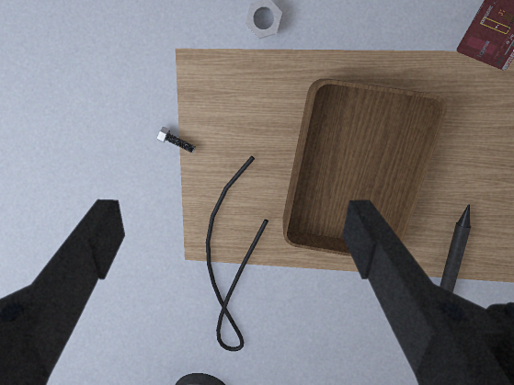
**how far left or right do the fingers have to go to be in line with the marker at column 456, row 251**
10.0 inches to the right, approximately.

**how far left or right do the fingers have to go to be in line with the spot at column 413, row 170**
7.5 inches to the right, approximately.

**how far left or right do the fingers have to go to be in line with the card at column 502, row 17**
10.0 inches to the right, approximately.

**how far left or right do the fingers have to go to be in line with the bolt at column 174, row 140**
2.7 inches to the left, approximately.

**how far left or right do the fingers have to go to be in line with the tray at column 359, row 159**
5.4 inches to the right, approximately.

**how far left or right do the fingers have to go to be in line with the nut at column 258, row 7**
0.9 inches to the right, approximately.

